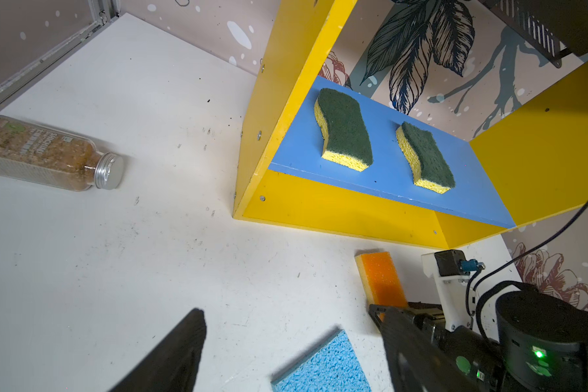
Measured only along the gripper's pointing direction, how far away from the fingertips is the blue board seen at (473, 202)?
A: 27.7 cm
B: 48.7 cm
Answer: A
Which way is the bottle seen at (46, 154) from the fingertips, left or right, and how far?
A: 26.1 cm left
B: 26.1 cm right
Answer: A
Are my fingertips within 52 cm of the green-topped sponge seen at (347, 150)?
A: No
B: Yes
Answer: B
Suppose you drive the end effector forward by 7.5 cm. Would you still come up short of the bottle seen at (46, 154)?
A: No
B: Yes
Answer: B
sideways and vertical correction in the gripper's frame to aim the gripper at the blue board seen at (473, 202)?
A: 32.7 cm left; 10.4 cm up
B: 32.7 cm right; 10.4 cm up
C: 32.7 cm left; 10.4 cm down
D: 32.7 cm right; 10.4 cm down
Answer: D
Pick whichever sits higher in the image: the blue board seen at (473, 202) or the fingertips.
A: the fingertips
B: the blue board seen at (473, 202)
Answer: B
